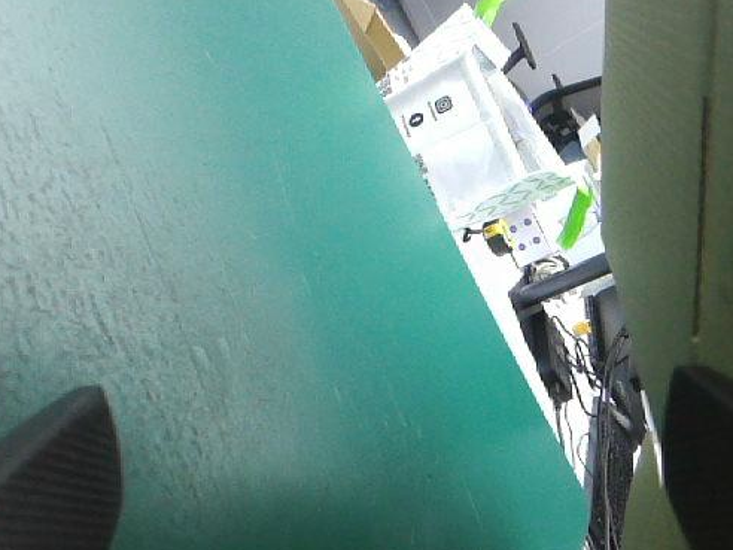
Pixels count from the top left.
the surface at (x=70, y=549)–the surface at (x=711, y=428) distance: 9 cm
distance the surface at (x=109, y=418) to the surface at (x=0, y=455): 2 cm
depth reading for the surface at (x=69, y=510): 11 cm
